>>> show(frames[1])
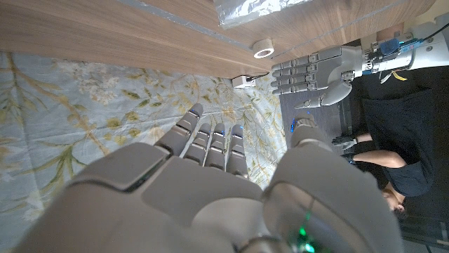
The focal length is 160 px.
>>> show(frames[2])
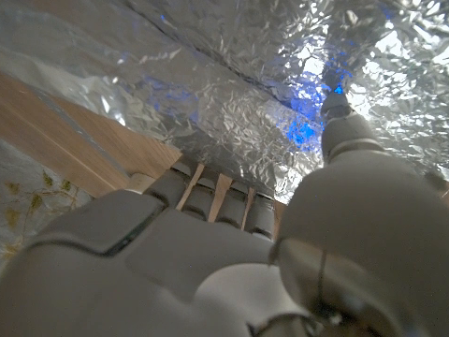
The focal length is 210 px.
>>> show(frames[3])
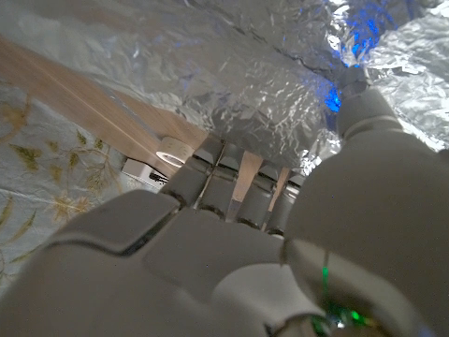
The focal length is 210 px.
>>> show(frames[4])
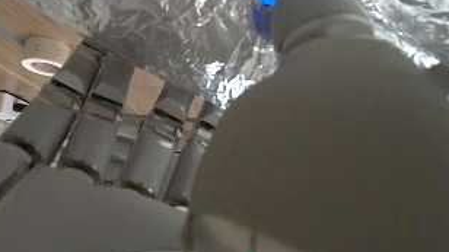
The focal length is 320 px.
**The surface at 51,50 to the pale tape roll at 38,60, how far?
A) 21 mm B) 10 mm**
A

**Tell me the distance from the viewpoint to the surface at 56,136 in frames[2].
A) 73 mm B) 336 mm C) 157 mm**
B

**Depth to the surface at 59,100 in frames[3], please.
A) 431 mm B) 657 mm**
A

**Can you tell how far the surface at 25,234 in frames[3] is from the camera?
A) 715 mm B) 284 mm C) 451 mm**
C

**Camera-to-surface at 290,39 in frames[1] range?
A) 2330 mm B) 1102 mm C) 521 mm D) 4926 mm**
C

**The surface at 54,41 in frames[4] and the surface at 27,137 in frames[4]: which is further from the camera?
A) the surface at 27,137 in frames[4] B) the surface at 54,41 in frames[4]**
B

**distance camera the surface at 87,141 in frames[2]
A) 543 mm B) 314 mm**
B

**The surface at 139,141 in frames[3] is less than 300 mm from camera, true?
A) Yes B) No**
B

